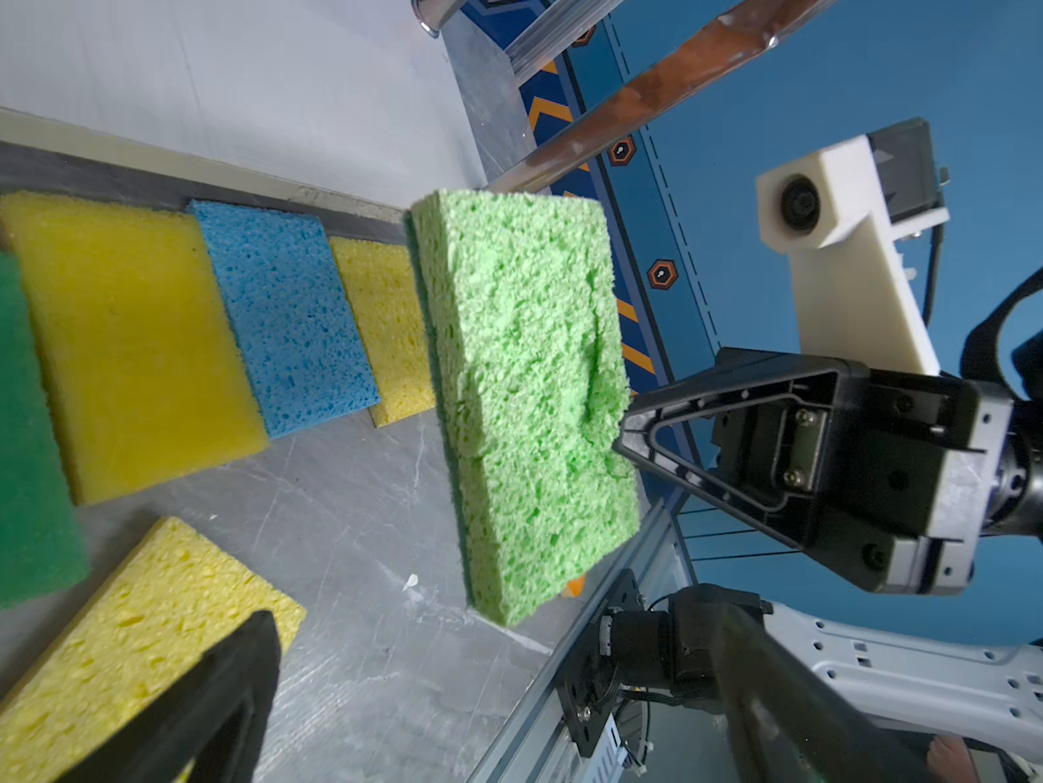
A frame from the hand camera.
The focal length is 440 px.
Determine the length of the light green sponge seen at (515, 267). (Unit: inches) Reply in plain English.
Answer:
close to 4 in
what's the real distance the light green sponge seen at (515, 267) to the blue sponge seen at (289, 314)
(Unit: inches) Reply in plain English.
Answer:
Close to 7 in.
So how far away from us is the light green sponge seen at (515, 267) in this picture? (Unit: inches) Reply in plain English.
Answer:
The depth is 5 in.
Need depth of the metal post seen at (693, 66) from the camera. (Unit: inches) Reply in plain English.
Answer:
10 in or so.
